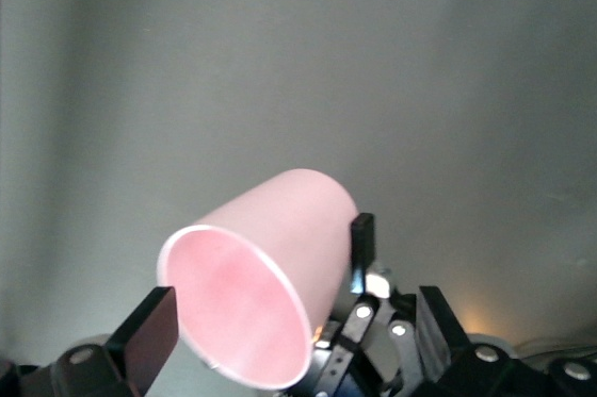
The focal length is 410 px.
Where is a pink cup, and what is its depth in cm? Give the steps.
Position in the image: (255, 271)
Edges: (212, 366), (288, 171)
Size in the image = √((288 - 212)² + (366 - 171)²) = 209 px
Actual size ≈ 11.9 cm
Depth = focal length × actual size / size in the image = 410 × 11.9 / 209 = 23.3 cm
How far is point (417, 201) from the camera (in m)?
0.625
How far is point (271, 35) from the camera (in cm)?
52.4
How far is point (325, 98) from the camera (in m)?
0.559
